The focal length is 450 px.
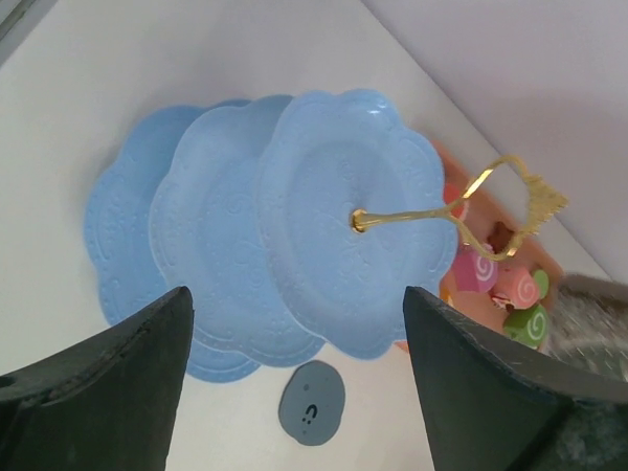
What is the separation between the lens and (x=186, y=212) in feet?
1.013

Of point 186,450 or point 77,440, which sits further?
point 186,450

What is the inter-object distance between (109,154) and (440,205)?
0.276 metres

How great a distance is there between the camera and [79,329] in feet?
1.195

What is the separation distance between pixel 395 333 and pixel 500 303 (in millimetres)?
397

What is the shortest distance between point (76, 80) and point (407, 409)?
50.6 cm

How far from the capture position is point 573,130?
57.8 centimetres

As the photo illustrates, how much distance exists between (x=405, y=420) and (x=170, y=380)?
0.500 metres

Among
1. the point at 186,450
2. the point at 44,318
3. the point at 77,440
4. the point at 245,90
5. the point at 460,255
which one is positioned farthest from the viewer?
the point at 460,255

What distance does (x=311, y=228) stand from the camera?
24.9 centimetres

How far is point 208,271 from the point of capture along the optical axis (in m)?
0.319

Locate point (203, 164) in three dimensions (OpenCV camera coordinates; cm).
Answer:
(-7.7, -4.9, 31.2)

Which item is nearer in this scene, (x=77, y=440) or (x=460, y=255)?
(x=77, y=440)

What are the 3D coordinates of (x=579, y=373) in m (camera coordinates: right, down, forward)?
(0.047, 0.024, 0.080)

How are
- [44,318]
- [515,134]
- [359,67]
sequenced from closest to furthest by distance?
[44,318]
[359,67]
[515,134]

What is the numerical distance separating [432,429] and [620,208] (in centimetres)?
70.4

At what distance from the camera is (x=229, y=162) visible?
1.062ft

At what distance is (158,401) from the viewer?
11.0 cm

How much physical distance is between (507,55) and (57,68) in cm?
46.7

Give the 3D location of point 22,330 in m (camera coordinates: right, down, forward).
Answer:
(-0.229, 0.074, 0.343)

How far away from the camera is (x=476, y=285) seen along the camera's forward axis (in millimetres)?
567

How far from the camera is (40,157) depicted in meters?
0.354

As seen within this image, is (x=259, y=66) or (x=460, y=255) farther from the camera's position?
(x=460, y=255)
